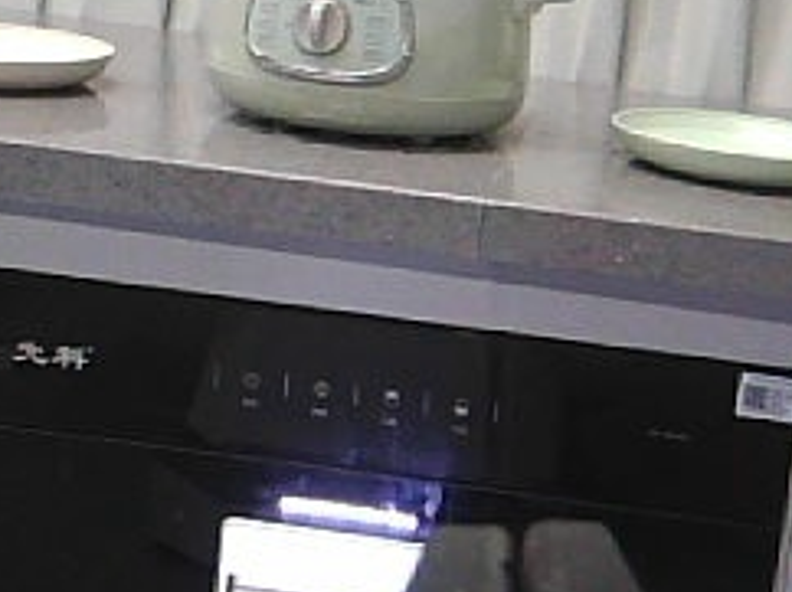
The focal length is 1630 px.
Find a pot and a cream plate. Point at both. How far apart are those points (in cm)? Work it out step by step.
Pot: at (322, 37), depth ≈ 111.8 cm
Cream plate: at (688, 152), depth ≈ 115.8 cm
Difference across the image ≈ 26.6 cm
Depth difference = 115.8 − 111.8 = 4.0 cm
Straight-line distance = √(difference across the image² + depth difference²) = √(26.6² + 4.0²) = 26.9 cm
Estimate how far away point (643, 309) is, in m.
1.053
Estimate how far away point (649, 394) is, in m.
1.070
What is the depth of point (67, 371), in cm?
109.6
